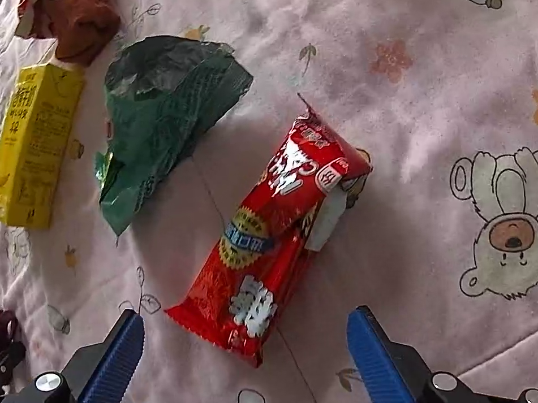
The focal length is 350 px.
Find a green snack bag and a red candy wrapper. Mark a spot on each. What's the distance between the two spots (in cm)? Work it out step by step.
Green snack bag: at (171, 88), depth ≈ 13.0 cm
Red candy wrapper: at (280, 225), depth ≈ 12.3 cm
Gap in the image plane ≈ 7.0 cm
Depth gap = 13.0 − 12.3 = 0.7 cm
Distance = √(gap in the image plane² + depth gap²) = √(7.0² + 0.7²) = 7.0 cm
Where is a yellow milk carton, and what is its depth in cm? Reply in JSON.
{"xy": [42, 103], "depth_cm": 20.3}
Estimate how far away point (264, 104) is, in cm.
15.1
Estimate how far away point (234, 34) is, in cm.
16.0
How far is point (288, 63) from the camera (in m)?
0.145
